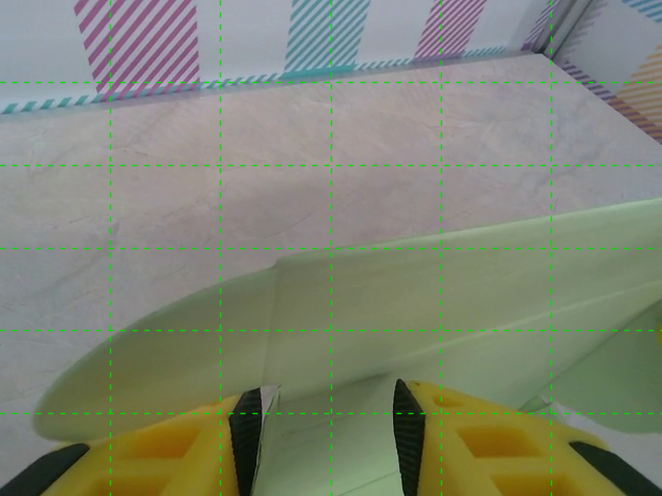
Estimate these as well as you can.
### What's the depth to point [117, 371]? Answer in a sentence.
The distance between the lens and point [117, 371] is 61 millimetres.

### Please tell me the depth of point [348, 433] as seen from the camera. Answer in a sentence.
Looking through the camera, point [348, 433] is about 118 millimetres away.

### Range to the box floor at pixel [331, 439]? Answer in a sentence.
From the viewpoint of this photo, the box floor at pixel [331, 439] is 116 millimetres away.

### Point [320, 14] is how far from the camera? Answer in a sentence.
From the lens, point [320, 14] is about 385 millimetres away.

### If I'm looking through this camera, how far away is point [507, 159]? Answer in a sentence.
Judging by eye, point [507, 159] is 386 millimetres from the camera.

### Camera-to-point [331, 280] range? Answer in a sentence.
From the viewpoint of this photo, point [331, 280] is 69 millimetres away.

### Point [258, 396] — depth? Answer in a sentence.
Point [258, 396] lies at roughly 90 millimetres from the camera.

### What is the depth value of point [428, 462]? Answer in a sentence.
Point [428, 462] lies at roughly 70 millimetres from the camera.

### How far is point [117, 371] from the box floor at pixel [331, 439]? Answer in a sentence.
The vector from point [117, 371] to the box floor at pixel [331, 439] has a length of 74 millimetres.

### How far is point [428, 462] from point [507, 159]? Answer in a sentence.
As the crow flies, point [428, 462] to point [507, 159] is 373 millimetres.

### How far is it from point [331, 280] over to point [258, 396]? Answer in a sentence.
The vector from point [331, 280] to point [258, 396] has a length of 38 millimetres.

